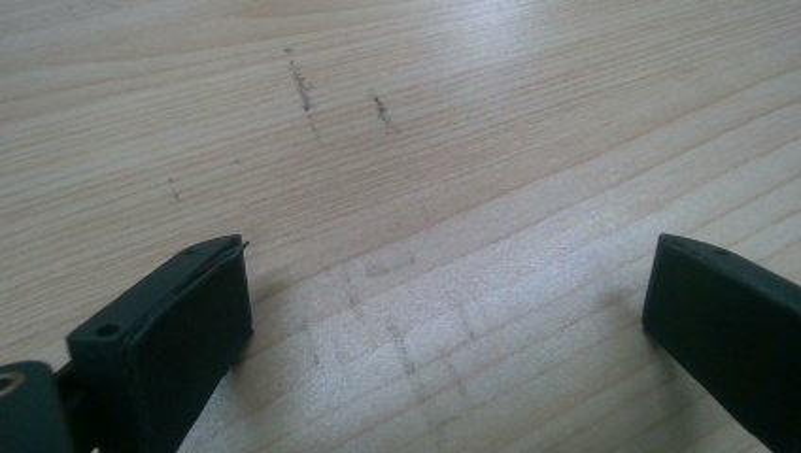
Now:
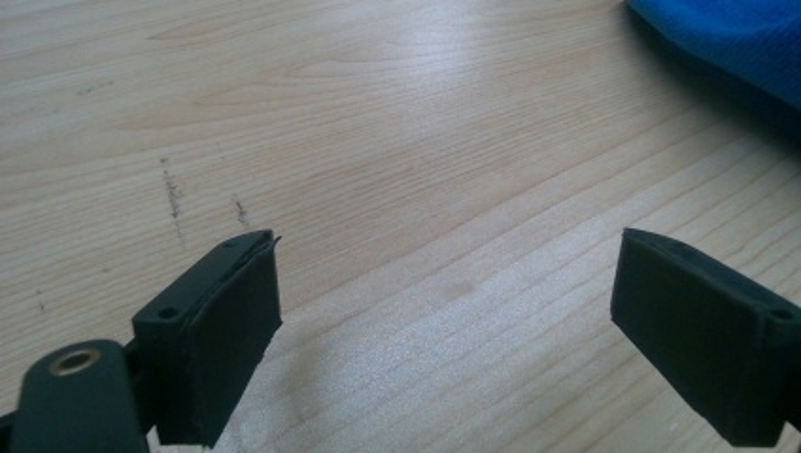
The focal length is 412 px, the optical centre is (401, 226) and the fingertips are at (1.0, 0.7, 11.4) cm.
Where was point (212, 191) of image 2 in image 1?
[345, 85]
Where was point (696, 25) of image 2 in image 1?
out of view
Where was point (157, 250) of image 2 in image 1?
[291, 143]
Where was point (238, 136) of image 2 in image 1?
[369, 28]
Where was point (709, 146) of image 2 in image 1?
out of view
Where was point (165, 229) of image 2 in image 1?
[297, 122]
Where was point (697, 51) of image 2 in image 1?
out of view
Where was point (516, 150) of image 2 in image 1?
[699, 55]
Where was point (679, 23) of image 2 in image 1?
out of view
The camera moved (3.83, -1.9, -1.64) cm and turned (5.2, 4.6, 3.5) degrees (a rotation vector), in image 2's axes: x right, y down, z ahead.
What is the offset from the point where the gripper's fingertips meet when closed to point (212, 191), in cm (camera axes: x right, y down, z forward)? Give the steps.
In image 1: (345, 85)
Lens distortion: small
Without the rotation = (345, 85) rotated by (-5.2, -4.6, -3.5) degrees = (305, 128)
Shift in x = 305 - 212 = 93 px
Pixels from centre = 305 - 401 = -96 px
Depth = (focal length * move right - pixels from centre * move ahead) / shift = (412 * 3.83 - (-96) * (-1.64)) / 93 = (1577.96 - 157.44) / 93 = 1420.52 / 93 = 15.3 cm
Right of the camera = (x - centre x) * depth / focal length = (212 - 401) * 15.3 / 412 = -7.0 cm
Down from the camera = (y - centre y) * depth / focal length = (191 - 226) * 15.3 / 412 = -1.3 cm
From the fingertips = (right, down, depth) - fingertips = (-7.0, -1.3, 15.3) - (1.0, 0.7, 11.4) = (-8.0, -2.0, 3.9) cm
Between the fingers? no
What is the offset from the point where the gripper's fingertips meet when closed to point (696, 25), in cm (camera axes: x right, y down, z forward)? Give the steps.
In image 1: out of view, so can't triangulate
Estimated depth ~ 17.1 cm
Right of the camera ~ 12.4 cm
Down from the camera ~ -8.5 cm
From the fingertips = (right, down, depth) - fingertips = (12.4, -8.5, 17.1) - (1.0, 0.7, 11.4) = (11.4, -9.2, 5.7) cm
Between the fingers? no
